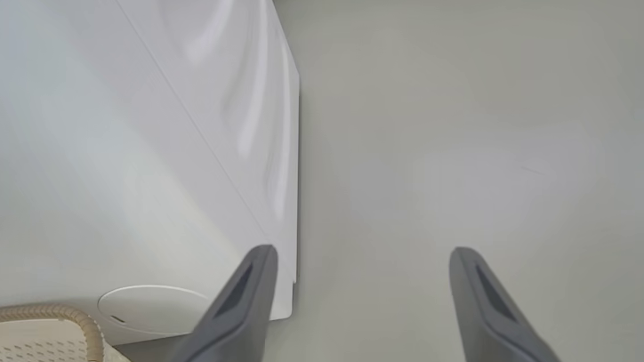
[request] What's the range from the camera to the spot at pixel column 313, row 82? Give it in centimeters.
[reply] 69.1 centimeters
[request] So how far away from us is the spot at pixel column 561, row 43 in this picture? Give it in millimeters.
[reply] 606 millimeters
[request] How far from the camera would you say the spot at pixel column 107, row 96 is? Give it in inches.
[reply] 8.5 inches
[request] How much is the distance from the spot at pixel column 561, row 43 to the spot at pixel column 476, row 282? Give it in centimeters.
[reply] 64.9 centimeters
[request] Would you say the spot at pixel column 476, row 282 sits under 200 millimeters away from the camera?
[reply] yep
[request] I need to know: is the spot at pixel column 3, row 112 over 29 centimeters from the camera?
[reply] nope
